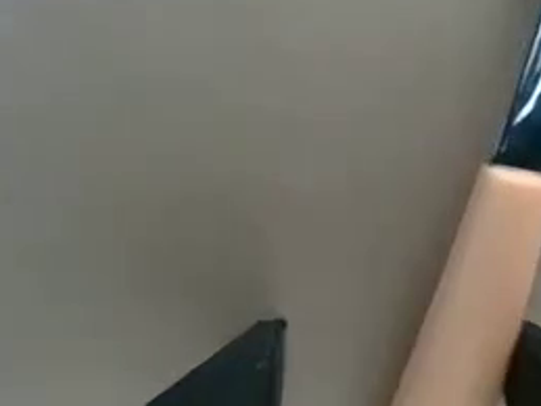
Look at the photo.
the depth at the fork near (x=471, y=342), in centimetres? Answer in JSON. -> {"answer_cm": 10.0}
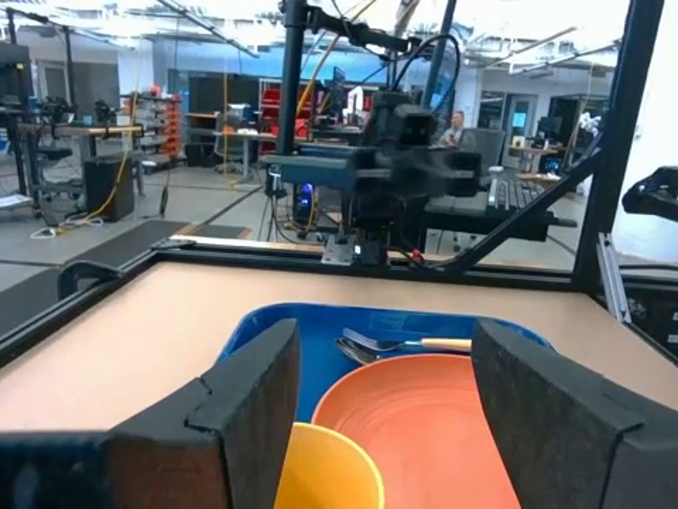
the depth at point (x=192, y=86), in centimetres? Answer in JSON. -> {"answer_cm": 566.4}
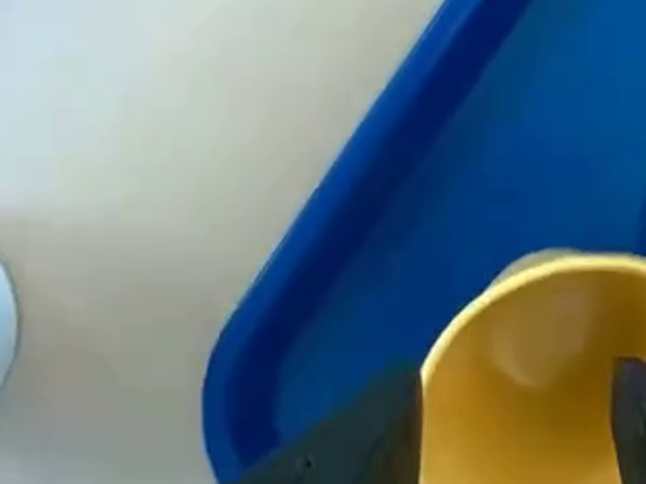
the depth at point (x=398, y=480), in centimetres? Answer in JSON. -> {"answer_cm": 8.2}
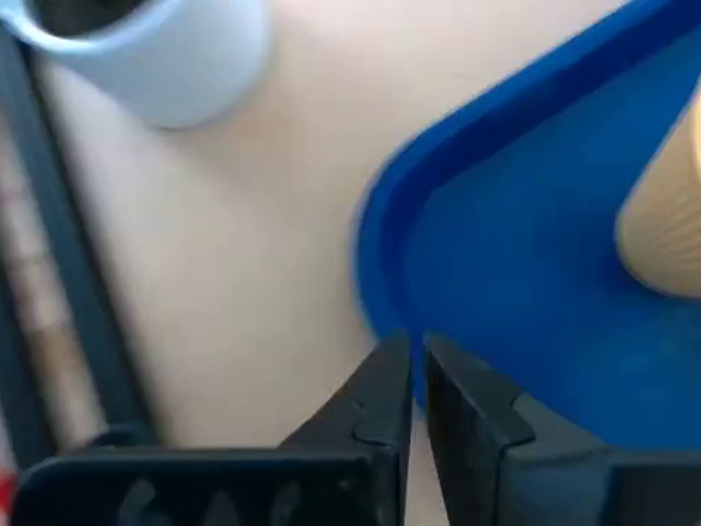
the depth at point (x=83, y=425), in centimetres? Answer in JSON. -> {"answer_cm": 27.5}
